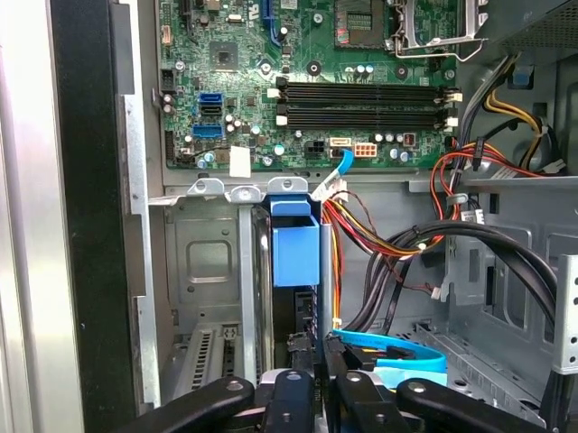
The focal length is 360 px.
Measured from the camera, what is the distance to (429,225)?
0.877 ft

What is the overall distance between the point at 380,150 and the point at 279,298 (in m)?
0.188

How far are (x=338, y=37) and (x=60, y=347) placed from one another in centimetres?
34.7

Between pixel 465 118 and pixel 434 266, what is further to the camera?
pixel 434 266

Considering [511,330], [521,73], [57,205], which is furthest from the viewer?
[521,73]

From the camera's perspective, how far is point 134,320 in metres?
0.137

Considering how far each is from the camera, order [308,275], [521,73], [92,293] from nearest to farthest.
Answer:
[92,293] < [308,275] < [521,73]

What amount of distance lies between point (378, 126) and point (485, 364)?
0.669 ft

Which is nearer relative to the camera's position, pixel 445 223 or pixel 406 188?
pixel 445 223

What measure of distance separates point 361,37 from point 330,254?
21.1 cm

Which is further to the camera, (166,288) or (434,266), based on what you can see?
(434,266)

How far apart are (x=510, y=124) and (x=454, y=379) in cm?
23.3

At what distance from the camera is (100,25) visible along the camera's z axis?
123 millimetres

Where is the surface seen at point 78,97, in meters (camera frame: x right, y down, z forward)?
(-0.074, -0.043, 0.124)

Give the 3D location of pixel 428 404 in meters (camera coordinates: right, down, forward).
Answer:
(0.040, 0.053, 0.101)

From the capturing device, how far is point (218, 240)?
30.7 cm

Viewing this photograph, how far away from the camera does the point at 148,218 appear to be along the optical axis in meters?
0.140

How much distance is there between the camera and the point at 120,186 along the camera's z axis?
0.425ft

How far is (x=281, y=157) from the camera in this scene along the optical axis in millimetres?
291

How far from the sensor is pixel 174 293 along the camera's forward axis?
304 mm

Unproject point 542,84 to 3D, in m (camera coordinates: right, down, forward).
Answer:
(0.237, -0.128, 0.330)

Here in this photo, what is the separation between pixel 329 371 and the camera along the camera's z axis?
0.127 metres

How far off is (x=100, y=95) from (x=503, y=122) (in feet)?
1.110
